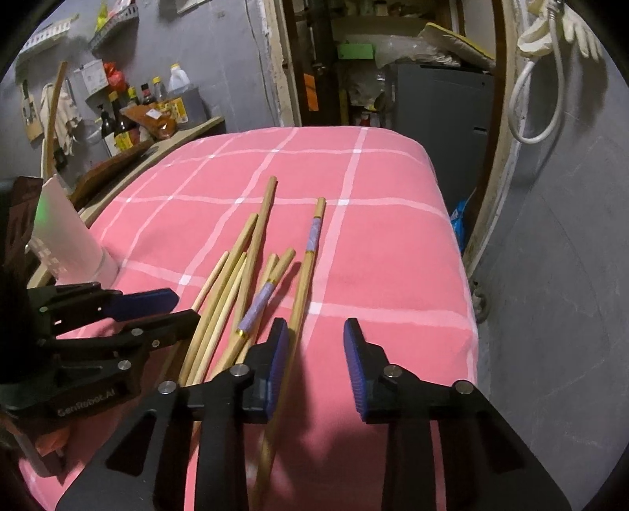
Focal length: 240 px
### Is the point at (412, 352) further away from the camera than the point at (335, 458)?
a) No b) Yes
b

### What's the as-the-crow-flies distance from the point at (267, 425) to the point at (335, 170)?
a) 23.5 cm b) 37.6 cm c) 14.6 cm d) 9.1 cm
a

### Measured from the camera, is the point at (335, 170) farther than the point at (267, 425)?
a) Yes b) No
a

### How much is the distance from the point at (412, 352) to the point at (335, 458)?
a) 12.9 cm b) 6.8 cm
b

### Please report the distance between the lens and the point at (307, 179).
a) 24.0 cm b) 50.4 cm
a

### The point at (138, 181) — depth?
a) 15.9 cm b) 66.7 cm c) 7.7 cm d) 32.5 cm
d

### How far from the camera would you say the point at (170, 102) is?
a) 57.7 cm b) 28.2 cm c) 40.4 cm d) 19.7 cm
a

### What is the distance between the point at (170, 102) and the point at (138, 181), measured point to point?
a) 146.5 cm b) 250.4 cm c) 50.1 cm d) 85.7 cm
c

